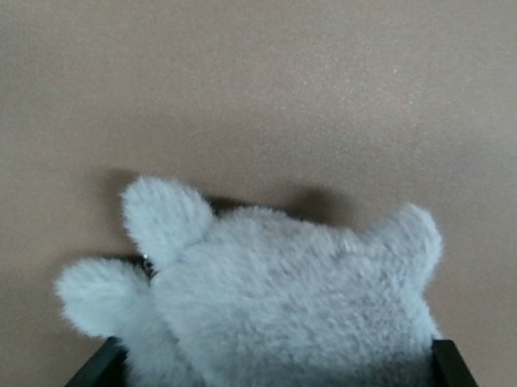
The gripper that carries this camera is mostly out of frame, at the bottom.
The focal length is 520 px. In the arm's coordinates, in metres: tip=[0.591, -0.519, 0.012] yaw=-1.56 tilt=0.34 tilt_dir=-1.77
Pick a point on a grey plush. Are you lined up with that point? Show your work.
Grey plush: pixel (284, 356)
Where the gripper would land: (281, 370)
Error right in the image: about -0.007 m
Error up in the image: about 0.023 m
Image right, in the arm's axes = (cos(yaw), sin(yaw)) = (cos(-1.56), sin(-1.56)) = (0.011, -1.000)
Image up, in the arm's axes = (-sin(yaw), cos(yaw)) = (1.000, 0.011)
Move = error right * image right + error up * image up = -0.007 * (0.011, -1.000) + 0.023 * (1.000, 0.011) = (0.023, 0.007) m
Goal = tip + move = (0.591, -0.519) + (0.023, 0.007) = (0.614, -0.512) m
Length of the move = sqrt(0.023^2 + 0.007^2) = 0.024 m
Lined up (within 0.02 m)? 0.024 >= 0.02, so no
